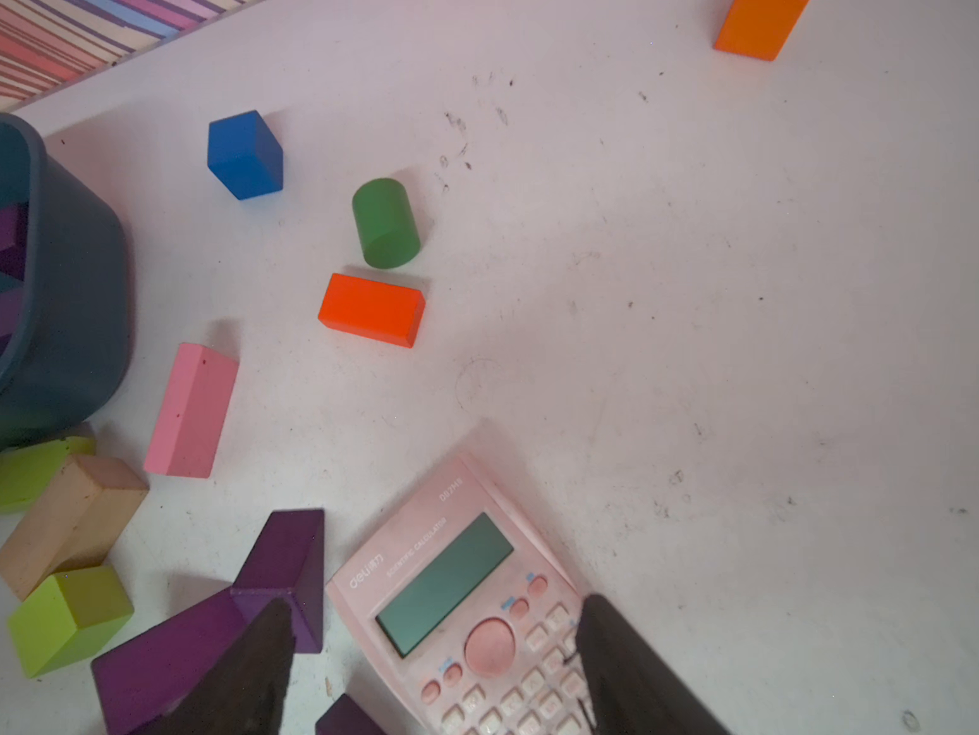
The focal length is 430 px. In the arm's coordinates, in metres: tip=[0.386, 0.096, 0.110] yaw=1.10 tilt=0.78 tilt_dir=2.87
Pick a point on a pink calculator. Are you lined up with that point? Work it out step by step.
Pink calculator: pixel (457, 591)
Spot straight below the gripper: (476, 576)
Gap right in the picture: about -0.008 m
Gap up in the picture: about -0.005 m
Picture right, in the arm's axes = (cos(yaw), sin(yaw)) = (cos(1.10), sin(1.10)) = (0.454, 0.891)
Picture up, in the arm's axes = (-sin(yaw), cos(yaw)) = (-0.891, 0.454)
Move = gap right * picture right + gap up * picture up = -0.008 * (0.454, 0.891) + (-0.005) * (-0.891, 0.454) = (0.001, -0.009) m
Goal = tip + move = (0.386, 0.096) + (0.001, -0.009) = (0.387, 0.087) m
Length of the move = sqrt(0.001^2 + (-0.009)^2) = 0.009 m
Lined up (within 0.02 m)? 0.009 < 0.02, so yes
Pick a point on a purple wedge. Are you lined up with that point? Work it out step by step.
Purple wedge: pixel (177, 650)
Spot straight below the gripper: (476, 576)
Gap right in the picture: about -0.130 m
Gap up in the picture: about -0.030 m
Picture right, in the arm's axes = (cos(yaw), sin(yaw)) = (cos(1.10), sin(1.10)) = (0.454, 0.891)
Picture up, in the arm's axes = (-sin(yaw), cos(yaw)) = (-0.891, 0.454)
Move = gap right * picture right + gap up * picture up = -0.130 * (0.454, 0.891) + (-0.030) * (-0.891, 0.454) = (-0.032, -0.129) m
Goal = tip + move = (0.386, 0.096) + (-0.032, -0.129) = (0.354, -0.033) m
Length of the move = sqrt((-0.032)^2 + (-0.129)^2) = 0.133 m
Lined up (within 0.02 m)? 0.133 >= 0.02, so no
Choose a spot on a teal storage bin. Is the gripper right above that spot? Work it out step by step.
Teal storage bin: pixel (71, 314)
Spot straight below the gripper: (476, 576)
Gap right in the picture: about -0.196 m
Gap up in the picture: about 0.112 m
Picture right, in the arm's axes = (cos(yaw), sin(yaw)) = (cos(1.10), sin(1.10)) = (0.454, 0.891)
Picture up, in the arm's axes = (-sin(yaw), cos(yaw)) = (-0.891, 0.454)
Move = gap right * picture right + gap up * picture up = -0.196 * (0.454, 0.891) + 0.112 * (-0.891, 0.454) = (-0.189, -0.124) m
Goal = tip + move = (0.386, 0.096) + (-0.189, -0.124) = (0.197, -0.028) m
Length of the move = sqrt((-0.189)^2 + (-0.124)^2) = 0.226 m
Lined up (within 0.02 m)? 0.226 >= 0.02, so no
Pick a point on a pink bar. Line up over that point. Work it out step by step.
Pink bar: pixel (192, 411)
Spot straight below the gripper: (476, 576)
Gap right in the picture: about -0.138 m
Gap up in the picture: about 0.068 m
Picture right, in the arm's axes = (cos(yaw), sin(yaw)) = (cos(1.10), sin(1.10)) = (0.454, 0.891)
Picture up, in the arm's axes = (-sin(yaw), cos(yaw)) = (-0.891, 0.454)
Move = gap right * picture right + gap up * picture up = -0.138 * (0.454, 0.891) + 0.068 * (-0.891, 0.454) = (-0.123, -0.092) m
Goal = tip + move = (0.386, 0.096) + (-0.123, -0.092) = (0.263, 0.004) m
Length of the move = sqrt((-0.123)^2 + (-0.092)^2) = 0.154 m
Already lined up (within 0.02 m)? 0.154 >= 0.02, so no
